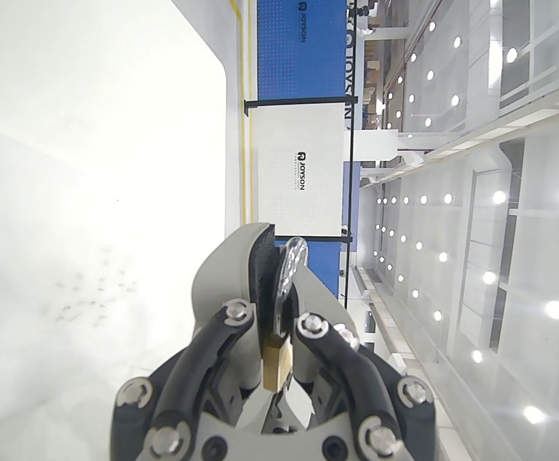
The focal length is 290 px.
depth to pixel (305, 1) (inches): 115.0
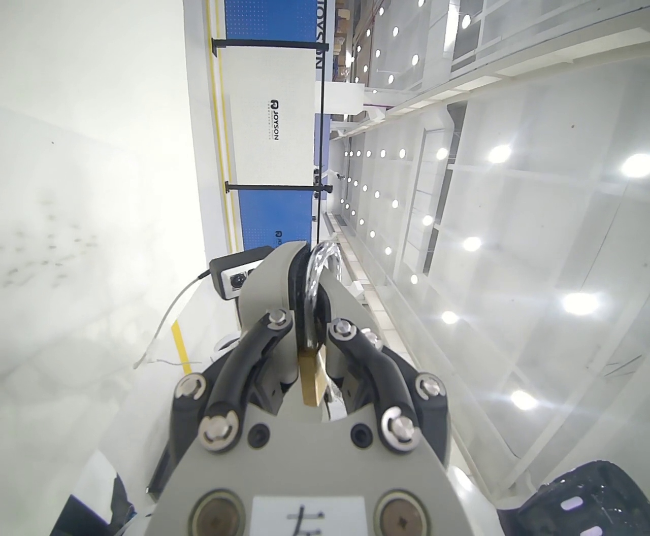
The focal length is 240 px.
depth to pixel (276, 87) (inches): 101.2
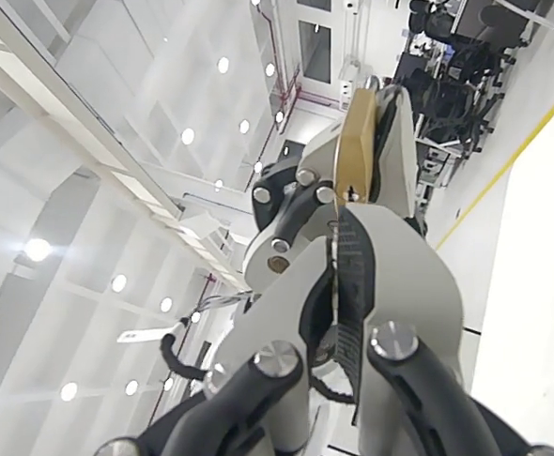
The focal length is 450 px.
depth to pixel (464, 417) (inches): 3.3
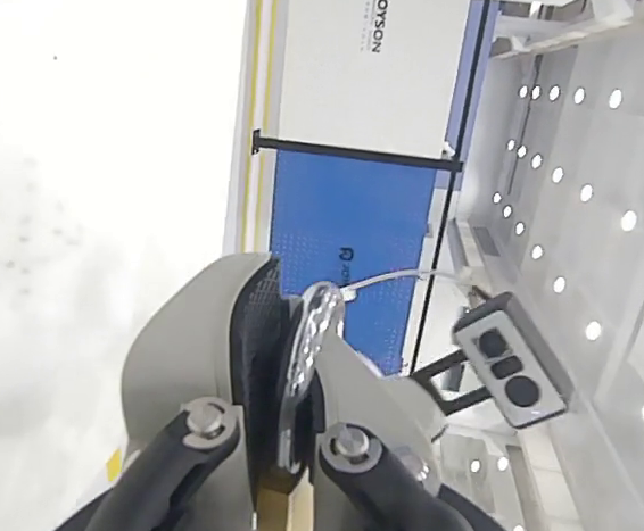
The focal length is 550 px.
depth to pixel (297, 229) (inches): 136.5
